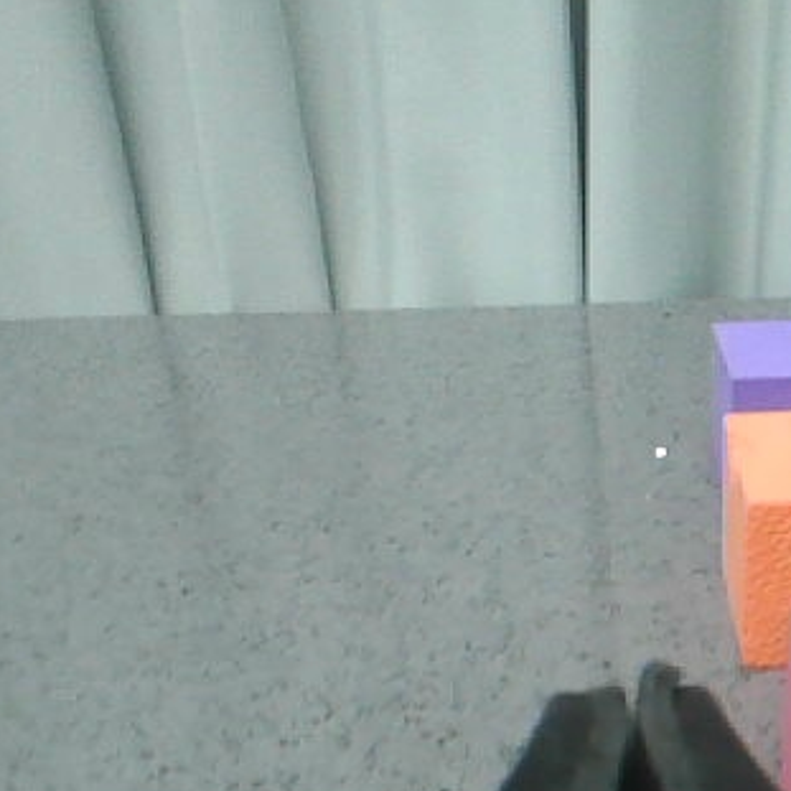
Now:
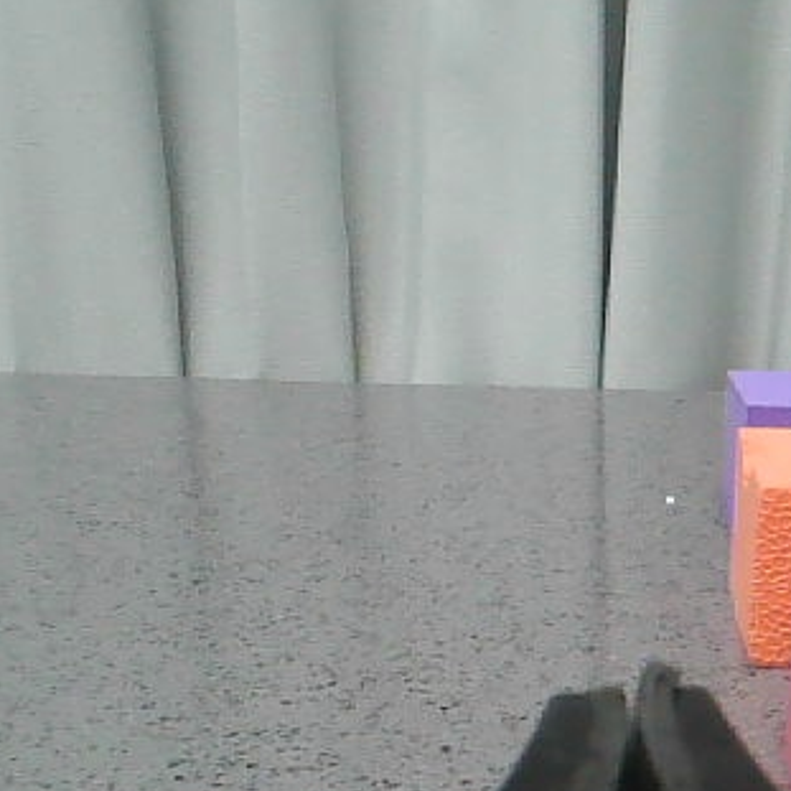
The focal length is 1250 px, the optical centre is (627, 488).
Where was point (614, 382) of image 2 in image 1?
[598, 295]
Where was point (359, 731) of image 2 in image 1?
[359, 774]
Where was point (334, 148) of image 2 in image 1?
[288, 68]
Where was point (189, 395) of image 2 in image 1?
[163, 340]
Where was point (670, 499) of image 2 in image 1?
[660, 452]
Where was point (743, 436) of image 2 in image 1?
[729, 425]
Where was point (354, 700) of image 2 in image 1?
[351, 736]
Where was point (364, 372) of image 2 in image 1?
[341, 296]
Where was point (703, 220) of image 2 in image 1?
[683, 123]
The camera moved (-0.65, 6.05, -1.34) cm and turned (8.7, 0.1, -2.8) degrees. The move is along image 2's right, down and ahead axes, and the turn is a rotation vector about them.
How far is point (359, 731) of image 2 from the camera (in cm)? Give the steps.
In image 1: (359, 774)
Lens distortion: small
Corrected for the turn = (359, 774) rotated by (-8.7, -0.1, 2.8) degrees = (325, 968)
Parallax in y = 968 - 731 = 237 px
Pixels from centre = 968 - 488 = 480 px
Depth = (focal length * move down - pixels from centre * move ahead) / parallax = (1250 * 6.05 - 480 * (-1.34)) / 237 = (7562.5 - (-643.2)) / 237 = 8205.7 / 237 = 34.6 cm
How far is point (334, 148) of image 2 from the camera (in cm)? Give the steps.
In image 1: (288, 68)
Lens distortion: small
Corrected for the turn = (288, 68) rotated by (-8.7, -0.1, 2.8) degrees = (314, 255)
Parallax in y = 255 - 148 = 107 px
Pixels from centre = 255 - 488 = -233 px
Depth = (focal length * move down - pixels from centre * move ahead) / parallax = (1250 * 6.05 - (-233) * (-1.34)) / 107 = (7562.5 - 312.22) / 107 = 7250.28 / 107 = 67.8 cm
